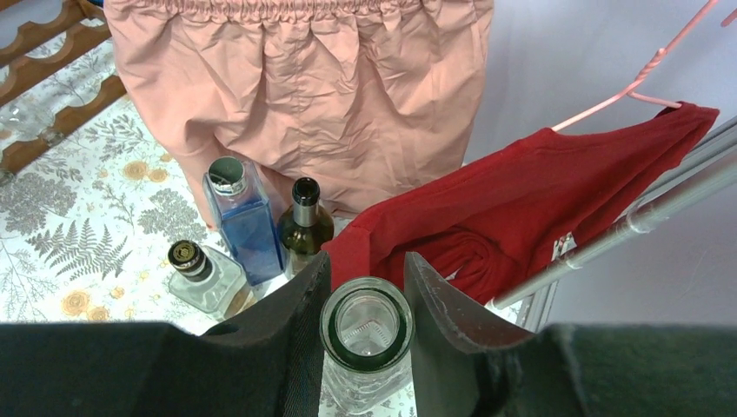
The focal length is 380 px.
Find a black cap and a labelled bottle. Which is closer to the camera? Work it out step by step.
Black cap: at (305, 190), depth ≈ 38.6 cm
Labelled bottle: at (305, 228), depth ≈ 44.6 cm
Comparison: 38.6 < 44.6
Closer: black cap
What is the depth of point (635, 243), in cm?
57.8
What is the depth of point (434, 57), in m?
0.46
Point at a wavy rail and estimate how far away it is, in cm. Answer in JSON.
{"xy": [22, 152], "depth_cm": 62.0}
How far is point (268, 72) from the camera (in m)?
0.43
